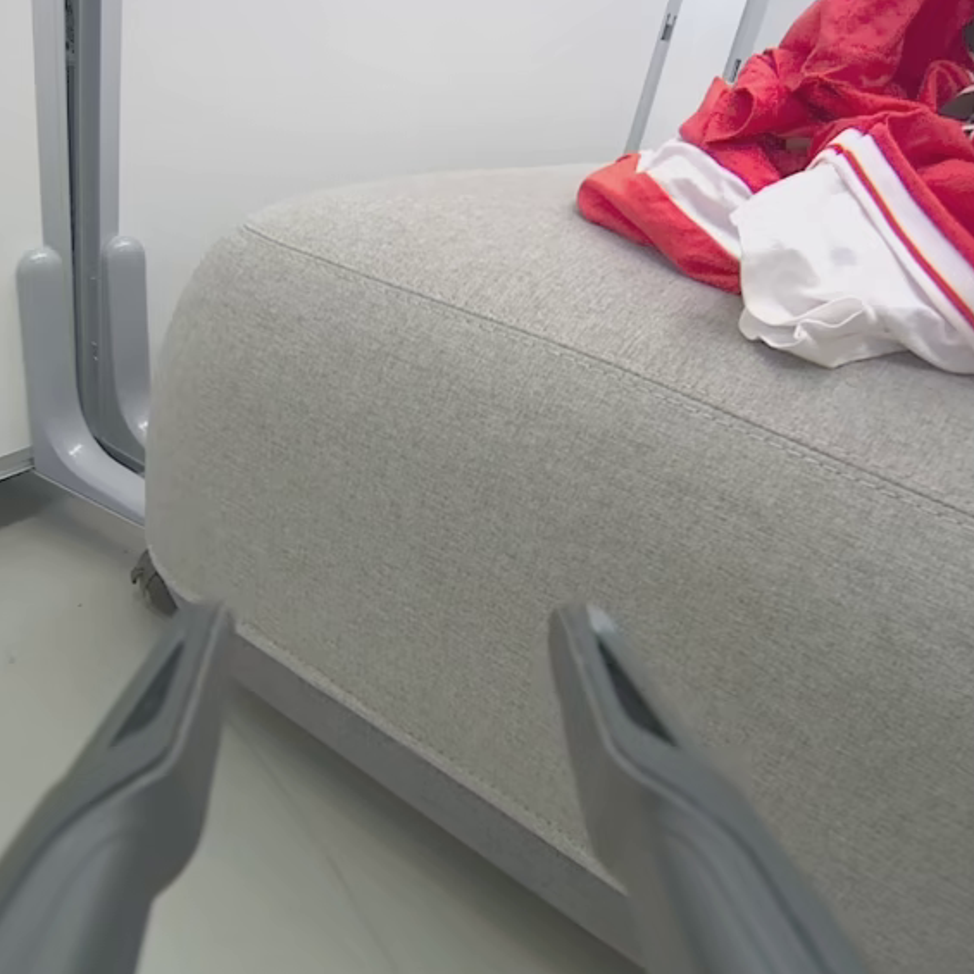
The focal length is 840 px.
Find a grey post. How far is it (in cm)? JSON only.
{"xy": [76, 321], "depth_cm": 69.8}
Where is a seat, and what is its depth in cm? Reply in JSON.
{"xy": [783, 580], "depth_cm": 30.1}
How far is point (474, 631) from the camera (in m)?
0.387
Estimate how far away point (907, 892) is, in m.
0.306
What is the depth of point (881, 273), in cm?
31.6
